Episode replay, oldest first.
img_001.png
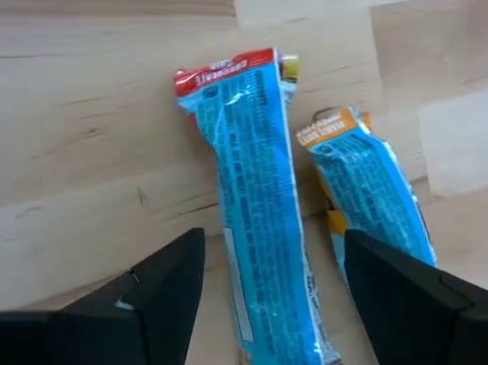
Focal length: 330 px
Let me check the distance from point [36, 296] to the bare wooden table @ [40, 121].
roughly 6.3 cm
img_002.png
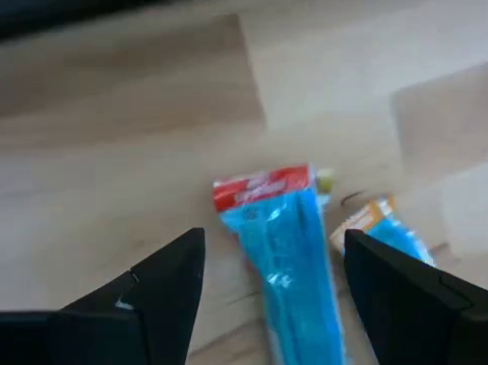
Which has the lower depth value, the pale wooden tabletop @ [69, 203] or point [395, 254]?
point [395, 254]
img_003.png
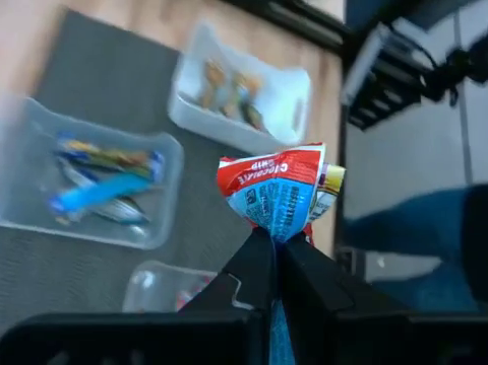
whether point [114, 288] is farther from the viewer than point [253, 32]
no
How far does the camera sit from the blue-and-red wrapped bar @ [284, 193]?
roughly 9.6 cm
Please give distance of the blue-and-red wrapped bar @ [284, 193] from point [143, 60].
roughly 47.4 cm
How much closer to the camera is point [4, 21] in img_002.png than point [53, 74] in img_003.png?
34.1 cm
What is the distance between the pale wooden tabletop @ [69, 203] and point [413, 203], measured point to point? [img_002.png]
roughly 14.0 cm
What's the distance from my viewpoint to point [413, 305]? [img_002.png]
roughly 6.8 cm
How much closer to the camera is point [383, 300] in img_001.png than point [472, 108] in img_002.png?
6.4 cm
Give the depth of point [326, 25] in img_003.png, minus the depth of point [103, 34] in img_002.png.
55.5 cm
